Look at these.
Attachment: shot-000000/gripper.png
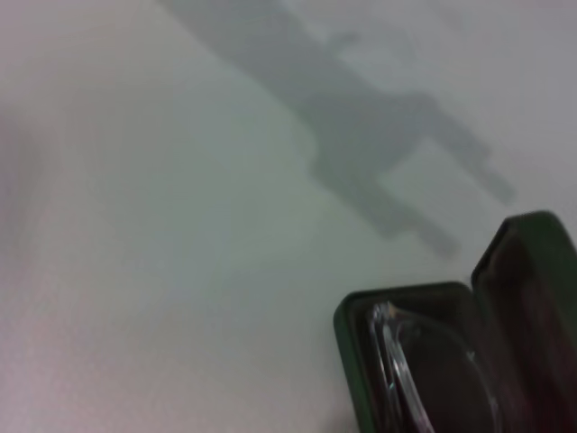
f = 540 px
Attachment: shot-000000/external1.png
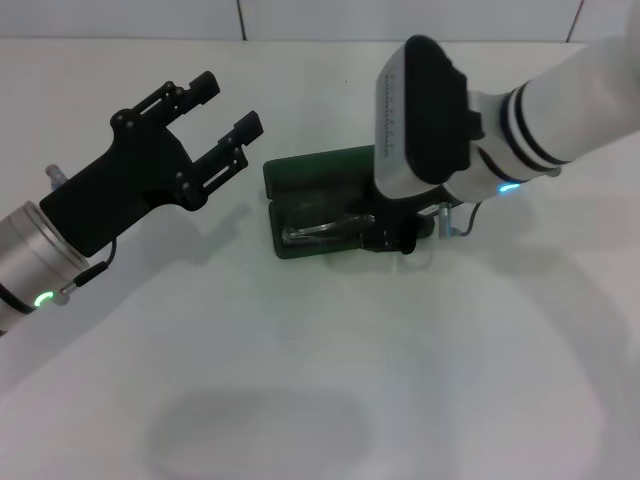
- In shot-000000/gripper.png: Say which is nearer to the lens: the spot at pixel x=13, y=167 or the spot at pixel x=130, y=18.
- Looking at the spot at pixel x=13, y=167 and the spot at pixel x=130, y=18, what sits nearer the lens is the spot at pixel x=13, y=167.
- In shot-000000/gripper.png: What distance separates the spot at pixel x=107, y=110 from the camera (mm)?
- Measured from the camera, the spot at pixel x=107, y=110 is 275 millimetres away.
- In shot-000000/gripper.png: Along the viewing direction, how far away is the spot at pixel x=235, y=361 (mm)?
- The estimated depth of the spot at pixel x=235, y=361 from the camera is 226 millimetres.
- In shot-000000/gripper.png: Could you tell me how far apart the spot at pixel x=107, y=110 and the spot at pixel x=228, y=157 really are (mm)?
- The distance of the spot at pixel x=107, y=110 from the spot at pixel x=228, y=157 is about 64 millimetres.
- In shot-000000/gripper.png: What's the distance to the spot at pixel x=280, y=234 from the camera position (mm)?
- From where the picture was taken, the spot at pixel x=280, y=234 is about 263 millimetres away.
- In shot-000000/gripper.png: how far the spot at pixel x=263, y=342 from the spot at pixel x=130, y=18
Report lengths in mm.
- In the real scene, the spot at pixel x=263, y=342 and the spot at pixel x=130, y=18 are separated by 200 millimetres, point to point.
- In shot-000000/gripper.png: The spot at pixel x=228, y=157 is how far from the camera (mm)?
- Seen from the camera, the spot at pixel x=228, y=157 lies at a depth of 279 millimetres.
